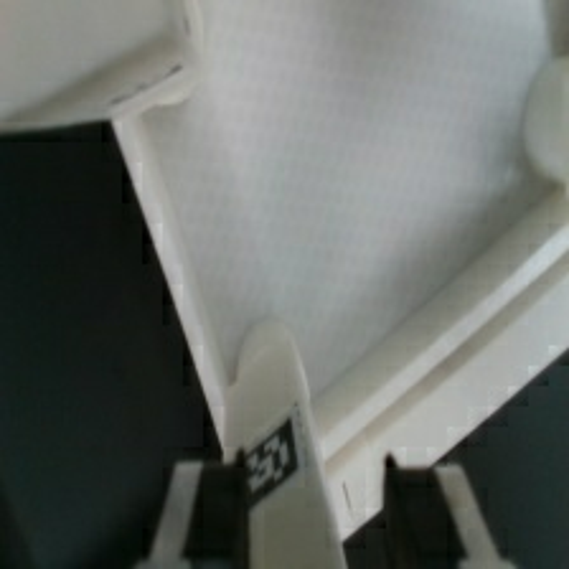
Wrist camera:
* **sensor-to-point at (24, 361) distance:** 19.5 cm
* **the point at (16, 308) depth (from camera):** 19.1 cm
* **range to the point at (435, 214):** 21.1 cm
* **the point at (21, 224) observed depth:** 18.6 cm
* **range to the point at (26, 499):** 20.4 cm
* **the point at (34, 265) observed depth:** 19.0 cm
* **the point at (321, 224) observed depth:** 20.4 cm
